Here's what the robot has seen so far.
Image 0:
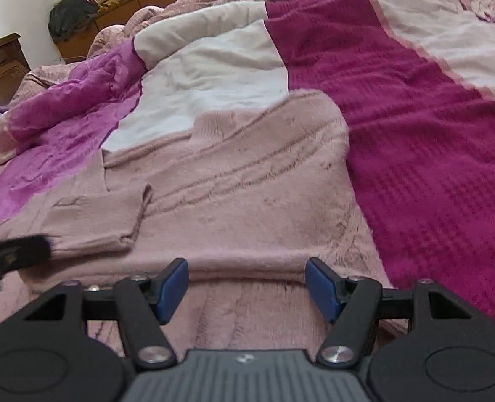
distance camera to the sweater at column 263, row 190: 0.22 meters
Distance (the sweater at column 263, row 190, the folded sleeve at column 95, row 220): 0.15 meters
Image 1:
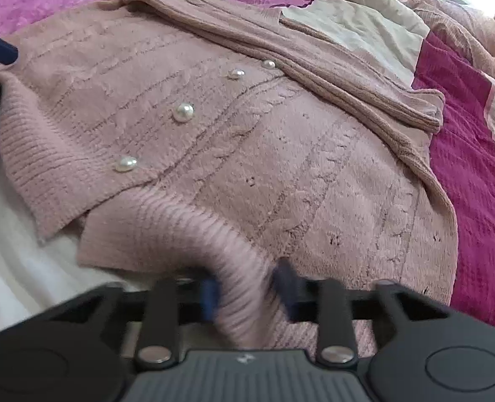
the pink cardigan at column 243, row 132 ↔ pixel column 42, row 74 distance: 0.18 meters
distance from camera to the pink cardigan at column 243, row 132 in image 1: 0.21 meters
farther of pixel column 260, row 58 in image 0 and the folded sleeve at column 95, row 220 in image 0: pixel column 260, row 58 in image 0
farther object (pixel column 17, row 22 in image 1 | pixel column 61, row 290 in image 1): pixel column 17, row 22 in image 1
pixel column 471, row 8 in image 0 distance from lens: 0.39 meters
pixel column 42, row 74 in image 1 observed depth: 0.20 meters
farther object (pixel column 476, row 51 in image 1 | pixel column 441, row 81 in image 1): pixel column 476, row 51 in image 1
